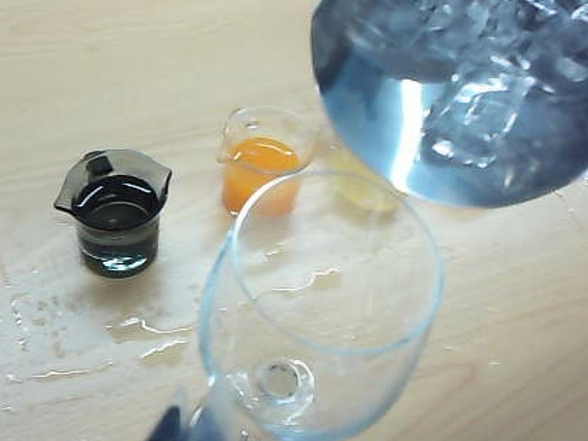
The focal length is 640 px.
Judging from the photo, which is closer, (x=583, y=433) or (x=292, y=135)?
(x=583, y=433)

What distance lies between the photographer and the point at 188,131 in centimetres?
47.9

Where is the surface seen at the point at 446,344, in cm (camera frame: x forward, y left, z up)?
(41.6, -9.4, -7.7)

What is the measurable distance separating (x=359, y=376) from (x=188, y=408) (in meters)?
0.102

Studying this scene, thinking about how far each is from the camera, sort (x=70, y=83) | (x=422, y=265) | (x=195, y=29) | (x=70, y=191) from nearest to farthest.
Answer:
(x=70, y=191) → (x=422, y=265) → (x=70, y=83) → (x=195, y=29)

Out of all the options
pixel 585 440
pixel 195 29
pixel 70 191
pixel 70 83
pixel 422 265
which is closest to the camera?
pixel 70 191

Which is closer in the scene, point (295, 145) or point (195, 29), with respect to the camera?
point (295, 145)

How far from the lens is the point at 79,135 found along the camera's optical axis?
1.497 ft

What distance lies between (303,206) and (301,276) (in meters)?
0.057

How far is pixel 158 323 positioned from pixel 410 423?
0.156 m

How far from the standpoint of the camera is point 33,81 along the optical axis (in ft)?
1.572

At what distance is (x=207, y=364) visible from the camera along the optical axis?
37.8 cm

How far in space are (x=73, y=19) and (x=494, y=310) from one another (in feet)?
1.314

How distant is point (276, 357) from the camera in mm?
389

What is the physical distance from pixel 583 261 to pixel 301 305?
210 millimetres

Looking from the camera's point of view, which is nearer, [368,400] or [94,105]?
[368,400]

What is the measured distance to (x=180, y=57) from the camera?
1.720ft

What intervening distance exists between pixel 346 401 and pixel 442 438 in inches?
2.20

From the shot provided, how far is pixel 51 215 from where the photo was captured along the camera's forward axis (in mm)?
415

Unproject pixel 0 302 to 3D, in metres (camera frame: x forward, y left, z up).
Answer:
(0.374, 0.172, -0.048)

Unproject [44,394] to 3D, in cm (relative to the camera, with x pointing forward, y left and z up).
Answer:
(35.0, 13.5, -9.4)

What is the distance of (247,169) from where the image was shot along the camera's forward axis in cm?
41.7

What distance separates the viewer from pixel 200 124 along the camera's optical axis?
1.590 ft
